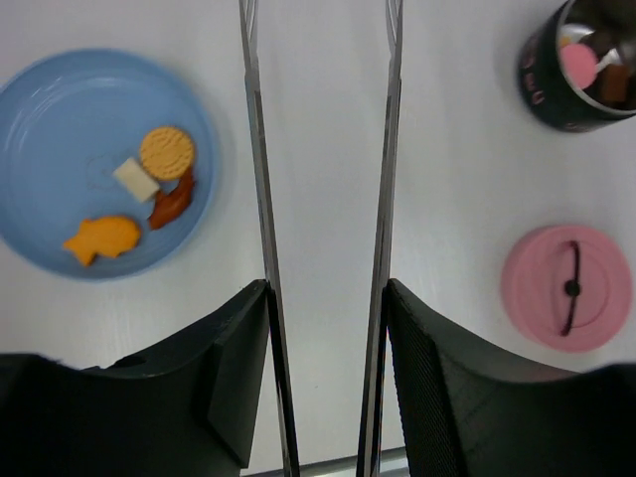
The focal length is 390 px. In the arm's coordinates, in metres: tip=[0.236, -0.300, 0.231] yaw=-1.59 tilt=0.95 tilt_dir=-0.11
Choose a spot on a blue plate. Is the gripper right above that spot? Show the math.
Blue plate: at (60, 109)
Going straight down, the gripper lands at: (299, 277)
Gap right in the image ≈ -0.216 m
Gap up in the image ≈ 0.149 m
Image right, in the arm's axes = (cos(yaw), sin(yaw)) = (cos(-1.59), sin(-1.59)) = (-0.019, -1.000)
Image up, in the arm's axes = (-sin(yaw), cos(yaw)) = (1.000, -0.019)
Move = gap right × image right + gap up × image up = -0.216 × (-0.019, -1.000) + 0.149 × (1.000, -0.019) = (0.153, 0.213) m
Target = tip + move = (0.236, -0.300) + (0.153, 0.213) = (0.389, -0.087) m
Distance to move = √(0.153² + 0.213²) = 0.262 m
Lined up (within 0.02 m)? 0.262 ≥ 0.02, so no
